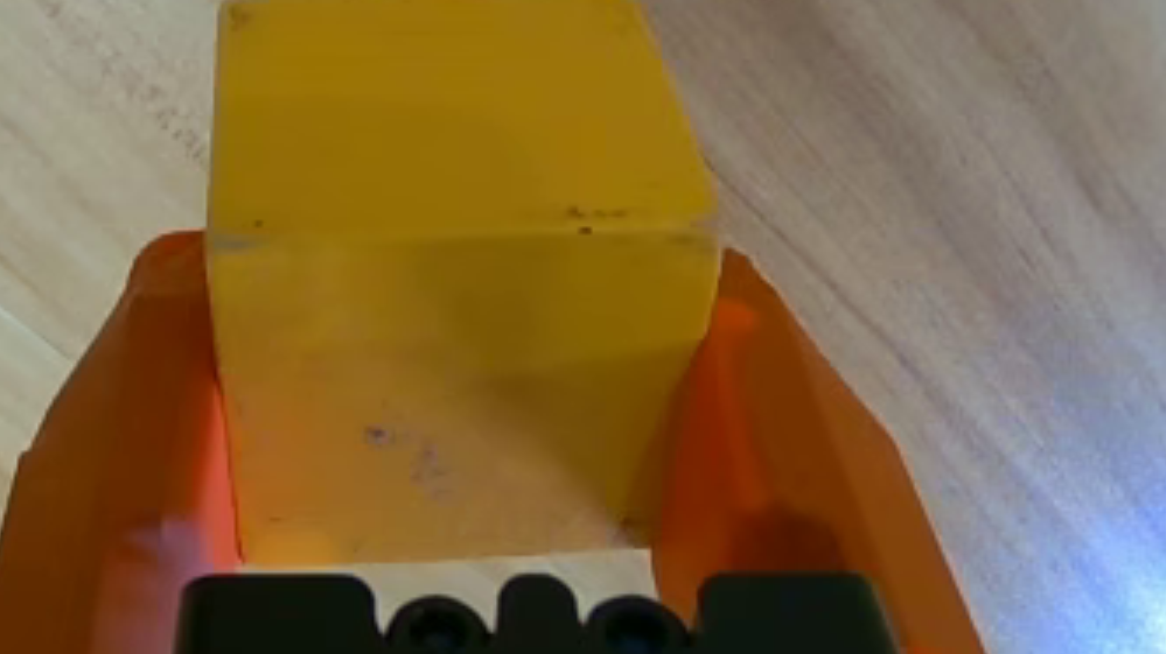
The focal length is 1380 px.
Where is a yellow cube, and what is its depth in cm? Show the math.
Position in the image: (463, 204)
Endpoints: (212, 284), (716, 260)
Size in the image = √((716 - 212)² + (284 - 260)²) = 505 px
True size ≈ 4.1 cm
Distance = focal length · true size / size in the image = 1380 · 4.1 / 505 = 11.2 cm
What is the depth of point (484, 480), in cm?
13.0
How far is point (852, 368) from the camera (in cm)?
21.7
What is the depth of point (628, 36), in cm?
12.7
